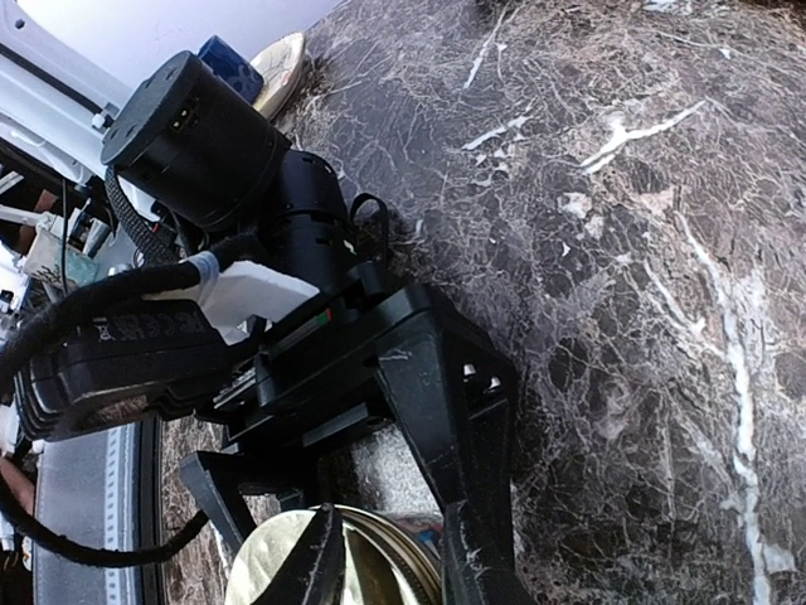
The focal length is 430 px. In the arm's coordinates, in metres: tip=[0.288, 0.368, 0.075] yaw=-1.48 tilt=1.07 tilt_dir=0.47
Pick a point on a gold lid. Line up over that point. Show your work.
Gold lid: at (382, 576)
Spot straight below the gripper: (410, 522)
Offset right in the picture ≈ -0.002 m
Offset up in the picture ≈ -0.014 m
Picture right, in the arm's axes = (cos(yaw), sin(yaw)) = (cos(-1.48), sin(-1.48)) = (0.091, -0.996)
Picture up, in the arm's axes = (-sin(yaw), cos(yaw)) = (0.996, 0.091)
Move = offset right × picture right + offset up × picture up = -0.002 × (0.091, -0.996) + (-0.014) × (0.996, 0.091) = (-0.014, 0.001) m
Goal = tip + move = (0.288, 0.368) + (-0.014, 0.001) = (0.274, 0.369) m
Distance to move = √((-0.014)² + 0.001²) = 0.014 m
Lined up before the move (within 0.02 m)? 0.014 < 0.02, so yes
